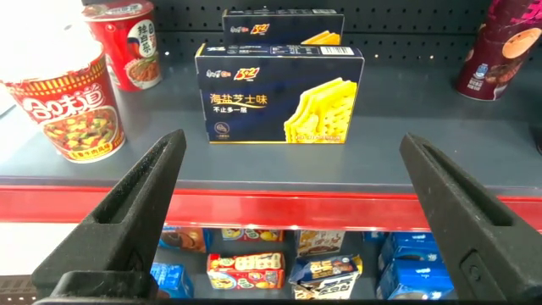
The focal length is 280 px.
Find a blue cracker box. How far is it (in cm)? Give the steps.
Location: (279, 89)
Edge pixels: (201, 93), (356, 95)
Size in the image = √((356 - 201)² + (95 - 93)²) = 155 px
Real size ≈ 15.6 cm
Distance from the camera = focal length × real size / size in the image = 280 × 15.6 / 155 = 28.2 cm
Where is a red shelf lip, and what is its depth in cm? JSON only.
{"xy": [32, 203], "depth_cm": 28.2}
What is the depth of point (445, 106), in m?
0.383
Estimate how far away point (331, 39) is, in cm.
38.7
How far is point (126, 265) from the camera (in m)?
0.073
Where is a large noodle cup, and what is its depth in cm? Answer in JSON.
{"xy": [66, 102], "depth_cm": 24.3}
